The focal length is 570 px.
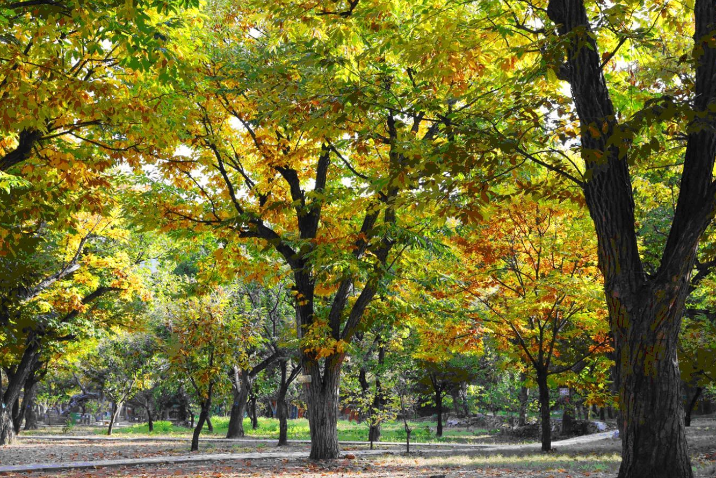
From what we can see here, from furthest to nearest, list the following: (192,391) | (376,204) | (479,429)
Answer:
(479,429) → (192,391) → (376,204)

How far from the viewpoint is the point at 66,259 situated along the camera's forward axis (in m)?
19.2

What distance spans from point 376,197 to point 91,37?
18.2ft

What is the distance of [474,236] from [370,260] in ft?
16.5

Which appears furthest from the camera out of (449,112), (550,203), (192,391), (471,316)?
(192,391)

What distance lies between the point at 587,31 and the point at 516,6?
2.54 metres

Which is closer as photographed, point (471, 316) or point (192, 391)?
point (471, 316)

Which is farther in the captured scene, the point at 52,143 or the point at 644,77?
the point at 52,143

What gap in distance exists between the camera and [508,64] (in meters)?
7.39

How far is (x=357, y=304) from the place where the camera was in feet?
41.1

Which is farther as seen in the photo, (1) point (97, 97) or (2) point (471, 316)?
(2) point (471, 316)

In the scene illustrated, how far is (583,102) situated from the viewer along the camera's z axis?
616 cm

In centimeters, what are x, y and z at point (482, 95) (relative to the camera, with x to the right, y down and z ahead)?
(157, -180, 715)

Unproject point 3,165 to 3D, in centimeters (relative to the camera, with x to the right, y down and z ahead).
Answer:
(-506, -104, 827)

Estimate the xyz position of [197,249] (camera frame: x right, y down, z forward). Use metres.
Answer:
(-4.17, 0.28, 14.93)

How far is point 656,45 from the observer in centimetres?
694

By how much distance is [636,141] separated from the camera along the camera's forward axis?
7.65 meters

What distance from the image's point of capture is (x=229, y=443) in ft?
77.6

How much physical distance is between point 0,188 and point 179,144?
3.67m

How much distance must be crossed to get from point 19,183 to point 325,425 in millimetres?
7815

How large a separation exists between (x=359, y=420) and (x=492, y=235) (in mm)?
36213

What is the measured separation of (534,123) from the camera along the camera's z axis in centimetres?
626

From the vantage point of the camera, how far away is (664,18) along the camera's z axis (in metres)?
7.49
